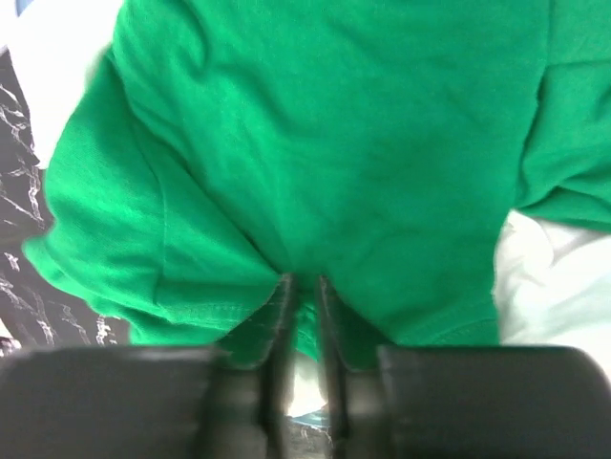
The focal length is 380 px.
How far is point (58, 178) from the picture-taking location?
0.142 metres

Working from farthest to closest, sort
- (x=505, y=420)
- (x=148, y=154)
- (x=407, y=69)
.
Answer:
(x=148, y=154) > (x=407, y=69) > (x=505, y=420)

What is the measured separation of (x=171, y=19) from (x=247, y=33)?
0.101 feet

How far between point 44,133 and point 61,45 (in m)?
0.035

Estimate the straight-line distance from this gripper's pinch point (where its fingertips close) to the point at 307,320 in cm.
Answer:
1.6

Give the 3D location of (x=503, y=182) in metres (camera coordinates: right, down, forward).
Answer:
(0.069, -0.018, 0.133)

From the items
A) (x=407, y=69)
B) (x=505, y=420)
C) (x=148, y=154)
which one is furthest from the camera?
(x=148, y=154)

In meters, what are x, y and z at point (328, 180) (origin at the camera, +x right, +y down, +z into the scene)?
(0.007, -0.020, 0.139)

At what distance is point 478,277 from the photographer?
0.463ft

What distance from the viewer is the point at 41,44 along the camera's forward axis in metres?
0.143

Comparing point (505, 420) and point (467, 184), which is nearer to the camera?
point (505, 420)

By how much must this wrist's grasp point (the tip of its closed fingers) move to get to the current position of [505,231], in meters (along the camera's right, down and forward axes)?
(0.085, -0.020, 0.009)

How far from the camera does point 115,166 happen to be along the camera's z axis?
139 millimetres

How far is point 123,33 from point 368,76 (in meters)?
0.095

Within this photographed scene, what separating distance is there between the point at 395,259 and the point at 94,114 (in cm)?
12.7

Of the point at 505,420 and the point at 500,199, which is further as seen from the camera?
the point at 500,199

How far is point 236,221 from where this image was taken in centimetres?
15.1

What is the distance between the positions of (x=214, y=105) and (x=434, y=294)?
110 mm

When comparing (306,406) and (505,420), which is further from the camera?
(306,406)

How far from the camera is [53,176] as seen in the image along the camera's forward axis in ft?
0.468

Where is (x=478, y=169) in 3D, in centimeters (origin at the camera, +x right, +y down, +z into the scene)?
(6.0, -2.3, 13.2)

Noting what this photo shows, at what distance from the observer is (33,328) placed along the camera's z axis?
1.107 ft

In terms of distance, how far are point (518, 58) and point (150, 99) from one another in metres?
0.132

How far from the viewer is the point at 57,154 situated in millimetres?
140

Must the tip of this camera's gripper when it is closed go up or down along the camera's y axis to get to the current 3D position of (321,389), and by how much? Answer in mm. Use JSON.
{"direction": "down", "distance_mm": 46}

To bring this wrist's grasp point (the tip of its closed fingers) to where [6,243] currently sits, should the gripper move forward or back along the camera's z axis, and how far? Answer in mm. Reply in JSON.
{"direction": "forward", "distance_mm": 167}

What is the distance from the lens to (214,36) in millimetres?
138
